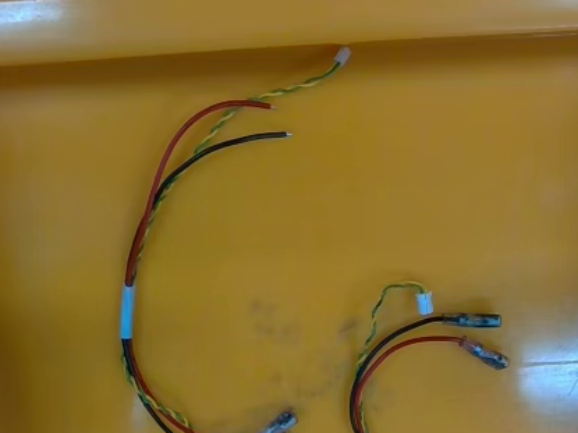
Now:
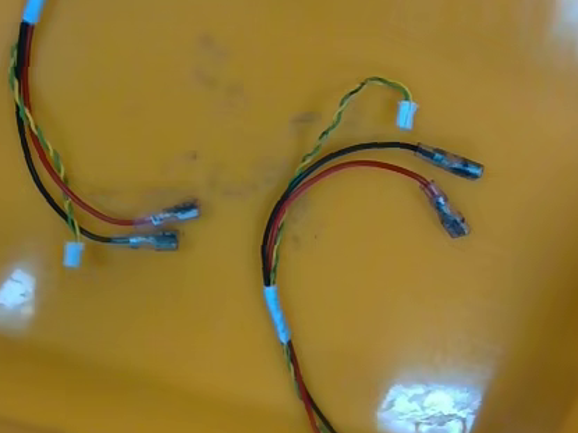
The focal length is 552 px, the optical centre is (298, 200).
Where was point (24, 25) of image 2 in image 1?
[124, 341]
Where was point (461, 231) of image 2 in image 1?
[502, 365]
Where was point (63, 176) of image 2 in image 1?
[187, 424]
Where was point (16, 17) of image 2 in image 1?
[115, 338]
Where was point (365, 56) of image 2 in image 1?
[377, 272]
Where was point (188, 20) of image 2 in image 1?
[237, 295]
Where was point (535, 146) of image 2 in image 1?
[537, 284]
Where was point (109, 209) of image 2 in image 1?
out of view
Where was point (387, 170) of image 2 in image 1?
[427, 340]
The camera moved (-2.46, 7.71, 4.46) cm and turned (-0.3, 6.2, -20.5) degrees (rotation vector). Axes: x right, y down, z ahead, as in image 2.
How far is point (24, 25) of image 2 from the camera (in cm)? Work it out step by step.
In image 1: (124, 341)
Lens distortion: small
Without the rotation = (124, 341) rotated by (0.3, -6.2, 20.5) degrees = (17, 261)
Parallax in y = 261 − 25 = 236 px
Pixels from centre = 261 − 200 = 61 px
Depth = (focal length × move down − pixels from centre × move ahead) ÷ parallax = (552 × 7.71 − 61 × 4.46) ÷ 236 = (4255.92 − 272.06) ÷ 236 = 3983.86 ÷ 236 = 16.9 cm
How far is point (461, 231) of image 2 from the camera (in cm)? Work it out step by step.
In image 1: (502, 365)
Lens distortion: small
Without the rotation = (502, 365) rotated by (0.3, -6.2, 20.5) degrees = (370, 406)
Parallax in y = 406 − 231 = 175 px
Pixels from centre = 406 − 200 = 206 px
Depth = (focal length × move down − pixels from centre × move ahead) ÷ parallax = (552 × 7.71 − 206 × 4.46) ÷ 175 = (4255.92 − 918.76) ÷ 175 = 3337.16 ÷ 175 = 19.1 cm
